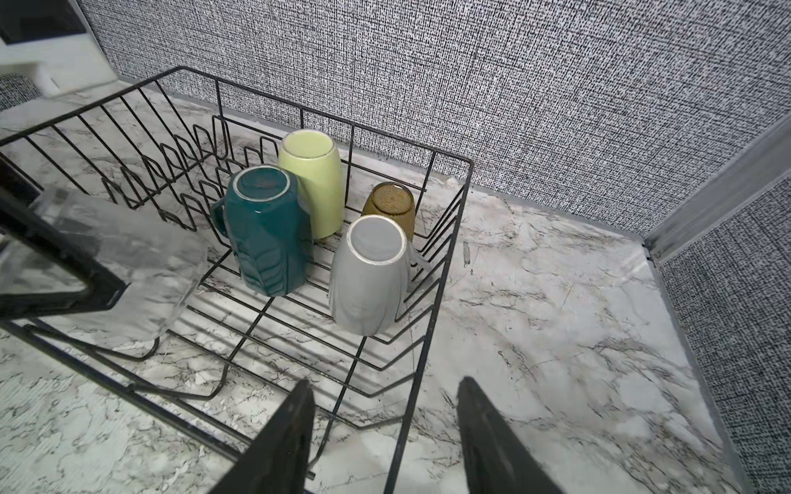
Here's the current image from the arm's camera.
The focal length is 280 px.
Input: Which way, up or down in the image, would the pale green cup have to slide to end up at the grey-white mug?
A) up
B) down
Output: B)
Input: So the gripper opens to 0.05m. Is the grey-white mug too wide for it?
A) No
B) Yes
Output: B)
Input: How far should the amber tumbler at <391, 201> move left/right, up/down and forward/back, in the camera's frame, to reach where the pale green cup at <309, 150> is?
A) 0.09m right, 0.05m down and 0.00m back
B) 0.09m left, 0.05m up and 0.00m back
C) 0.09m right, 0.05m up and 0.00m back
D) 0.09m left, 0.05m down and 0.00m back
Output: B)
